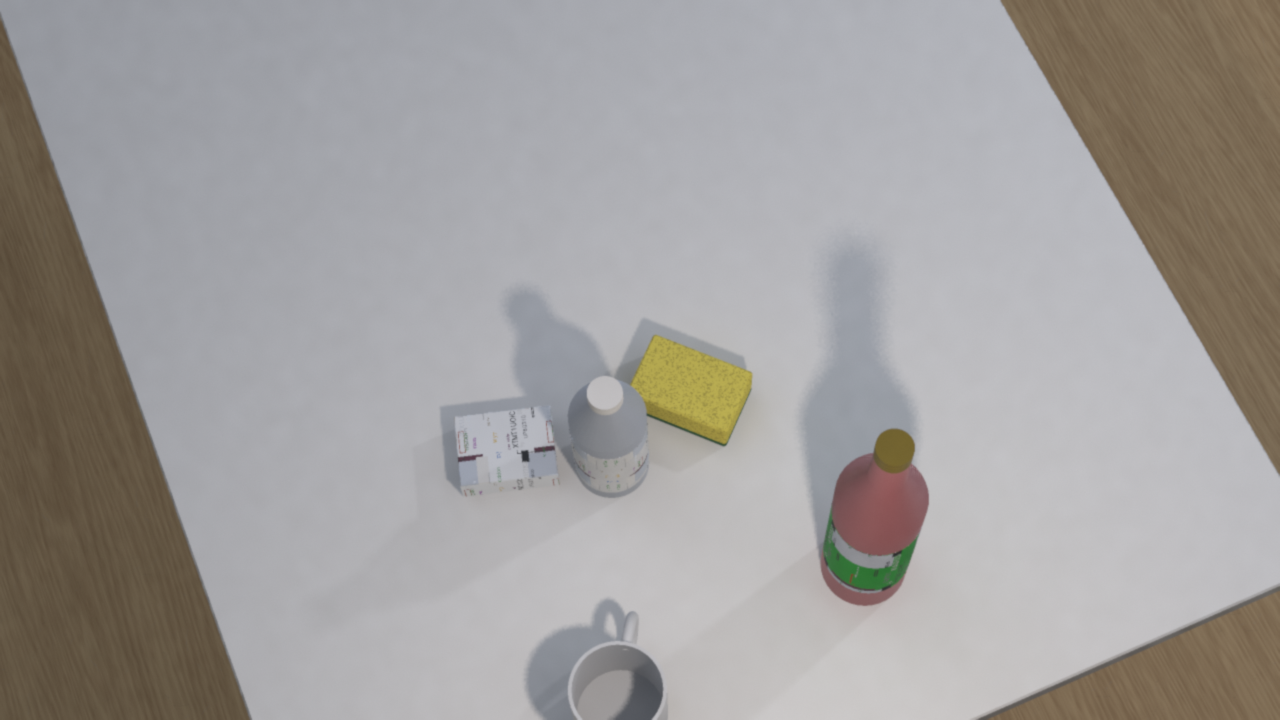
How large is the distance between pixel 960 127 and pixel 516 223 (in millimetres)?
441

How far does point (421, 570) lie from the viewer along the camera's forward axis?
5.892ft

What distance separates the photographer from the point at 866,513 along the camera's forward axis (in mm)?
1586

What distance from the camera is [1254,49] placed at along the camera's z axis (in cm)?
280.7

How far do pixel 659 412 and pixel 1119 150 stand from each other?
117.2 centimetres

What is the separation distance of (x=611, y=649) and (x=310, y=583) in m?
0.29

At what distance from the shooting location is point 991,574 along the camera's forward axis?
1.78 meters

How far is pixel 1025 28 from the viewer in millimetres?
2828

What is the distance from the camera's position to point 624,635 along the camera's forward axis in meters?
1.69

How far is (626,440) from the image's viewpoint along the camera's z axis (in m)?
1.71

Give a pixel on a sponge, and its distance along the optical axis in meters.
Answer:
(691, 389), 1.815 meters

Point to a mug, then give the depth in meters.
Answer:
(619, 681), 1.749 meters

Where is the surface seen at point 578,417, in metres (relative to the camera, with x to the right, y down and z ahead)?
(-0.052, 0.049, 1.705)

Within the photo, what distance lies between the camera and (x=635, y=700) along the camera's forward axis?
5.715ft

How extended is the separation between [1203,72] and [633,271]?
122.9 cm

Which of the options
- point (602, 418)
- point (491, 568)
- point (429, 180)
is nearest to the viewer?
point (602, 418)

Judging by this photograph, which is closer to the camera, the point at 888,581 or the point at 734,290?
the point at 888,581

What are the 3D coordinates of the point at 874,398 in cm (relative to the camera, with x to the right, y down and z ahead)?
(21.5, 3.5, 184.9)

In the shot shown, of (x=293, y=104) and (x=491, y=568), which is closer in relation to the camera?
(x=491, y=568)
